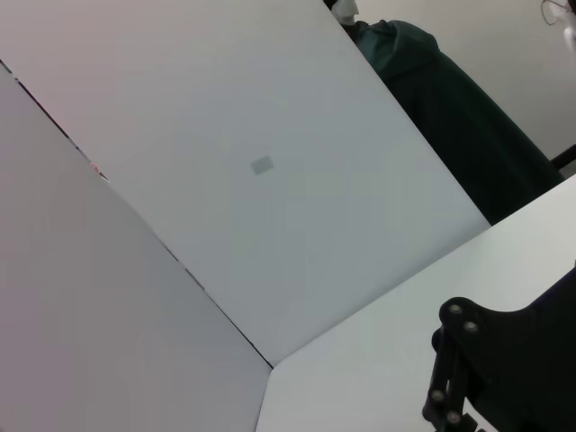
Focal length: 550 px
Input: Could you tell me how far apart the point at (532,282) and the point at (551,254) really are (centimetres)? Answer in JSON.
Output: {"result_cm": 4.5}
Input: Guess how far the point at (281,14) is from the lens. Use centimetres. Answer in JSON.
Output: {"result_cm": 73.1}
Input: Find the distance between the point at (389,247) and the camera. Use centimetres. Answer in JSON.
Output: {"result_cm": 82.1}
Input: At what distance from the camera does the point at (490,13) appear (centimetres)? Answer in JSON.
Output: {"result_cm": 214.6}
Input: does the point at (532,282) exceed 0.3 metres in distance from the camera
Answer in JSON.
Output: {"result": true}
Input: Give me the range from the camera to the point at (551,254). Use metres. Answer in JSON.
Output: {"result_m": 0.616}
